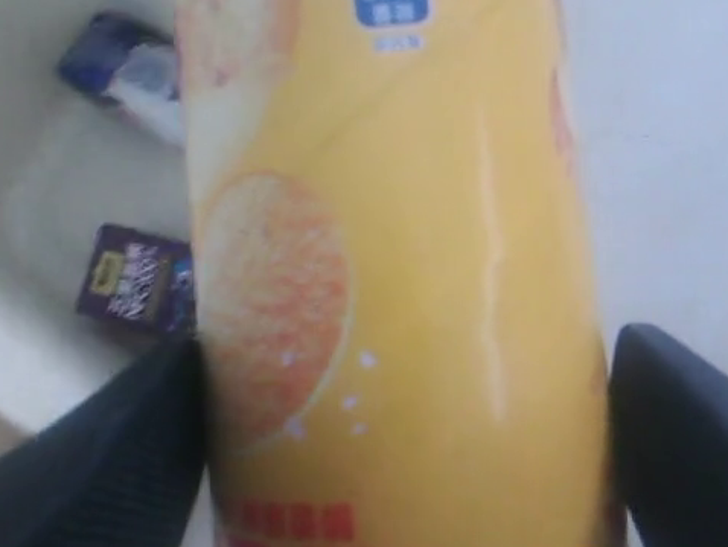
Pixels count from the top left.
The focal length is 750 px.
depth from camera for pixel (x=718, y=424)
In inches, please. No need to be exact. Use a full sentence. Pixel (x=718, y=424) is at a depth of 3 inches.
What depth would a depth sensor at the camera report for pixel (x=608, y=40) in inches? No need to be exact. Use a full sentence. The distance between the lens and pixel (x=608, y=40) is 15 inches.
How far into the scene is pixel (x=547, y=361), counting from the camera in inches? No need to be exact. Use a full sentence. The depth at pixel (x=547, y=361) is 4 inches.
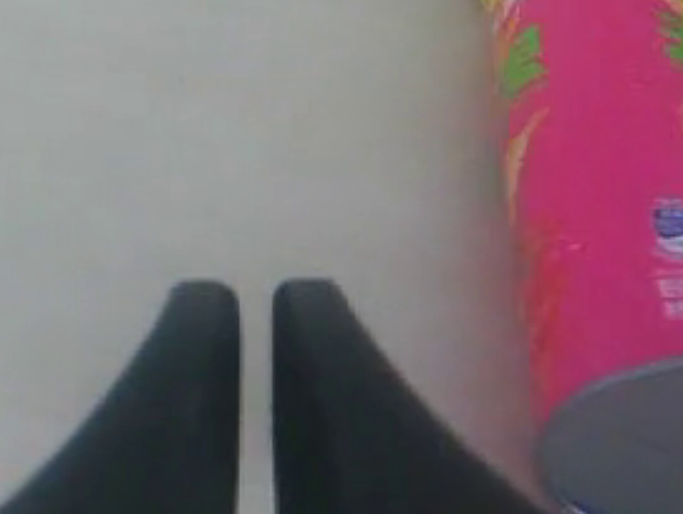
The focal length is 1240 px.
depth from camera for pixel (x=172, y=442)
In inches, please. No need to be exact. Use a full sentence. Pixel (x=172, y=442) is at a depth of 3 inches.
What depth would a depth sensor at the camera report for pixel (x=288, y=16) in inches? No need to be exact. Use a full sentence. The distance between the lens and pixel (x=288, y=16) is 18 inches.
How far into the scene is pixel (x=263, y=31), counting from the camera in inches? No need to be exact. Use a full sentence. The depth at pixel (x=263, y=31) is 17 inches.
